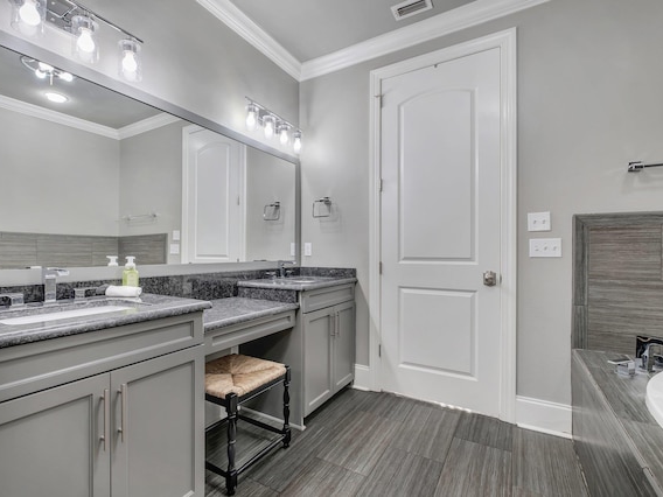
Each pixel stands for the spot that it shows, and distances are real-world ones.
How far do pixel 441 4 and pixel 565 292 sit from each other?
6.68 ft

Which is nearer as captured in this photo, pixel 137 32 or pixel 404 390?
pixel 137 32

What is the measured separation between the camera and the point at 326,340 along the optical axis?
238 centimetres

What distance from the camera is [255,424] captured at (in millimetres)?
1959

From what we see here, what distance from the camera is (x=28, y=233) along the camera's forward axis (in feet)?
4.59

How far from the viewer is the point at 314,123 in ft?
9.82

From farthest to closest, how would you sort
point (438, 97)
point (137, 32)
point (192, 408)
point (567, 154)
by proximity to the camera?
point (438, 97) → point (567, 154) → point (137, 32) → point (192, 408)

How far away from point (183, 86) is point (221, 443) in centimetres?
213

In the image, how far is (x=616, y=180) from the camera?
1.98 metres

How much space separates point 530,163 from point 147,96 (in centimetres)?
231

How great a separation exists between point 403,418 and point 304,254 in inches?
58.5

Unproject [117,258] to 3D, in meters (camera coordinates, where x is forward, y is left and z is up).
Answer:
(1.68, 1.09, -0.05)

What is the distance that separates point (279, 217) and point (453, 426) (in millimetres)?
1962

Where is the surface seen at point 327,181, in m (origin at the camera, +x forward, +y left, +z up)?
(2.92, 0.04, 0.58)

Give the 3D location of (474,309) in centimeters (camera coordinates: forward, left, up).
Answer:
(236, -98, -42)

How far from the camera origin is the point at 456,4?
231 cm

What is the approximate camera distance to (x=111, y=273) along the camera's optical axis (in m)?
1.65

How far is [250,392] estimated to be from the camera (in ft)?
5.34

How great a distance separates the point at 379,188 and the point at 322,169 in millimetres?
562

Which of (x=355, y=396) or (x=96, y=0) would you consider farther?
(x=355, y=396)

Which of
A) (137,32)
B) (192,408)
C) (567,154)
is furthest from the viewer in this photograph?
(567,154)

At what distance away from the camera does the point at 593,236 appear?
2.03m

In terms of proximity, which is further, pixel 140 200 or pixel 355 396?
pixel 355 396
